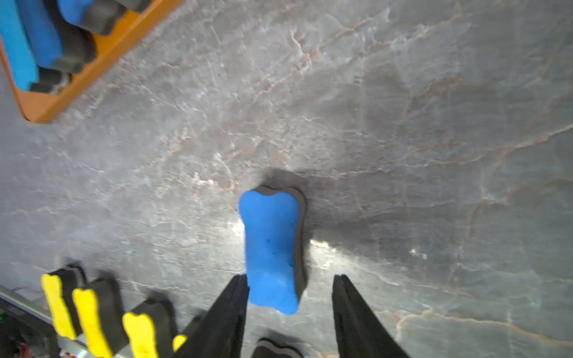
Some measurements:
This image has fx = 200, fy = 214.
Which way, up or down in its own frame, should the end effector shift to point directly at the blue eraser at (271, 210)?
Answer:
Up.
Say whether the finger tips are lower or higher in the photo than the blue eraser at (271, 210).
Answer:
Lower.
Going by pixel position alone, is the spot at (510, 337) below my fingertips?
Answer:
Yes.
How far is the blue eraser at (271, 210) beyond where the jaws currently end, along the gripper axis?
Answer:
Roughly 3.0 cm.
